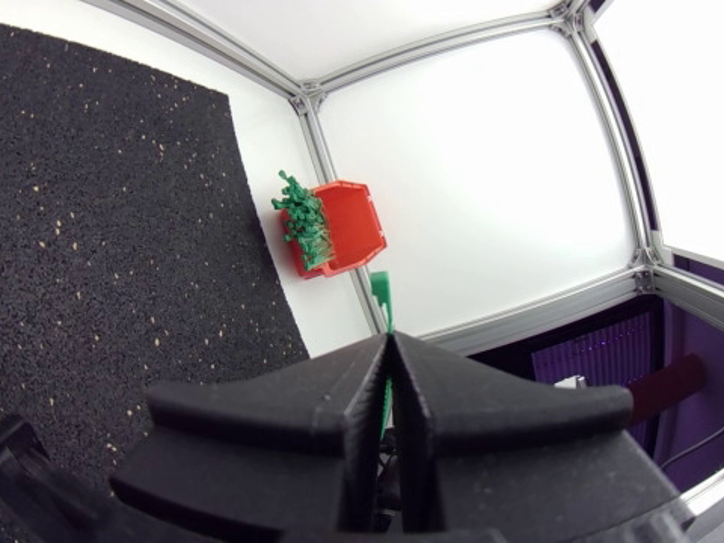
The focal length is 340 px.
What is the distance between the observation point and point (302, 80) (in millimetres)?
753

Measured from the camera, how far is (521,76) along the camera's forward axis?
2.233ft

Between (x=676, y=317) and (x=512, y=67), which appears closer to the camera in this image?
(x=512, y=67)

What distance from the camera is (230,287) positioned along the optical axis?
15.19 inches

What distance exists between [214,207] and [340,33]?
47.9cm

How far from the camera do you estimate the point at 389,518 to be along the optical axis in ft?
0.834

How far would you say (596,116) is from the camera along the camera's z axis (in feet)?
2.144

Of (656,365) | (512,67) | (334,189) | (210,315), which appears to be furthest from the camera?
(656,365)

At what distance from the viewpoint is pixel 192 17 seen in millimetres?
350

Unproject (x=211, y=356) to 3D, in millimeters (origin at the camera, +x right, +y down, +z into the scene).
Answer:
(-156, 90, 324)

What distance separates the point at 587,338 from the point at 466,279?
2214 millimetres

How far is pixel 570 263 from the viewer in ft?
2.481

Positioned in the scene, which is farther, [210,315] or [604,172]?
[604,172]

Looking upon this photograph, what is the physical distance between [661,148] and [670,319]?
2.366 m

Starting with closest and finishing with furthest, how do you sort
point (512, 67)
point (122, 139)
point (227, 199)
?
1. point (122, 139)
2. point (227, 199)
3. point (512, 67)

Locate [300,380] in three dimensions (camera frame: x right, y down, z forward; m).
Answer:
(-0.011, 0.019, 0.057)

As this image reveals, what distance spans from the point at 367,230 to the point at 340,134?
28.4cm

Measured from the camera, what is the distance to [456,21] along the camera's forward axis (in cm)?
62.8

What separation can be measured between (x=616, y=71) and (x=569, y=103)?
0.159 meters

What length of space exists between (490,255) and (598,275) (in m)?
0.308

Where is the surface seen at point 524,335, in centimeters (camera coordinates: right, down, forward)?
(40.6, 16.9, 78.8)

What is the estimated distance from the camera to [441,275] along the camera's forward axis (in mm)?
843

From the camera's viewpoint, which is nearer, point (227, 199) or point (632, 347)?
point (227, 199)
